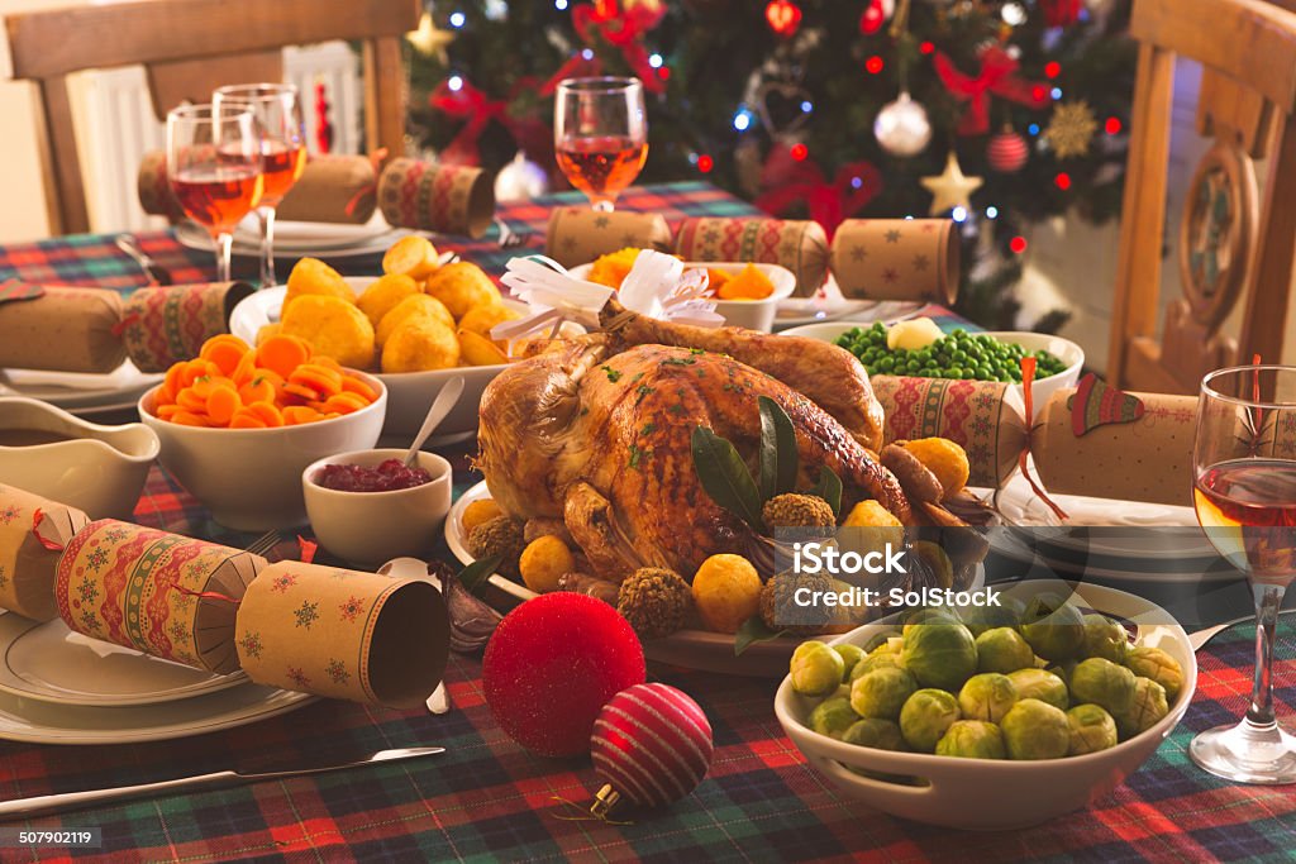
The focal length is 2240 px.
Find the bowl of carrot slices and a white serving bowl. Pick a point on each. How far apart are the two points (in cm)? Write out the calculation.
Bowl of carrot slices: at (258, 425), depth ≈ 181.4 cm
White serving bowl: at (995, 778), depth ≈ 130.1 cm
Difference in the image plane ≈ 55.8 cm
Depth difference = 181.4 − 130.1 = 51.3 cm
Straight-line distance = √(difference in the image plane² + depth difference²) = √(55.8² + 51.3²) = 75.8 cm
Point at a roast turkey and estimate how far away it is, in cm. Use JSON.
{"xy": [646, 426], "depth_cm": 159.3}
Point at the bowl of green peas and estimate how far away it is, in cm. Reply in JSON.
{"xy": [959, 356], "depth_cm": 196.4}
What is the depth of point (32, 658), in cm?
156.7
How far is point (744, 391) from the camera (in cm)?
160.5
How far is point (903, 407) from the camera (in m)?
1.813
